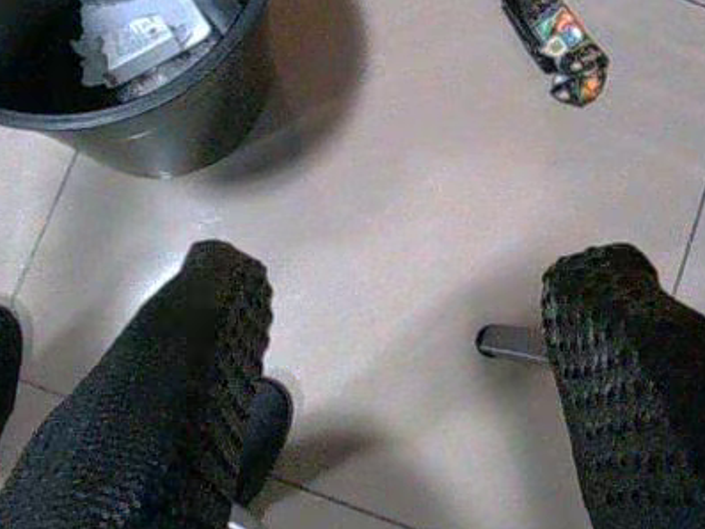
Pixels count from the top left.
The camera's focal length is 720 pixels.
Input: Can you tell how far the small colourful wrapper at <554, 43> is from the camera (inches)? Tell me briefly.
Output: Looks like 25.1 inches.
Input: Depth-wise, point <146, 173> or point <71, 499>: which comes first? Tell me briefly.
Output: Point <71, 499>, I think.
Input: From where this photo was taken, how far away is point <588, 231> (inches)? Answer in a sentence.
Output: Point <588, 231> sits about 25.0 inches away.
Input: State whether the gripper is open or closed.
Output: Open.
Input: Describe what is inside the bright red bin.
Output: The bin is black, not red; it holds whitish packaging.
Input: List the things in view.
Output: A black bin with whitish packaging in it, a colourful wrapper, two textured black gripper fingers, some dark rounded objects and a tiled floor.
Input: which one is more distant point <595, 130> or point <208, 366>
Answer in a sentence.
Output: Point <595, 130> is more distant.
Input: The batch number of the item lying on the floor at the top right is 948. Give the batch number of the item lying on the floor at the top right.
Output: 948
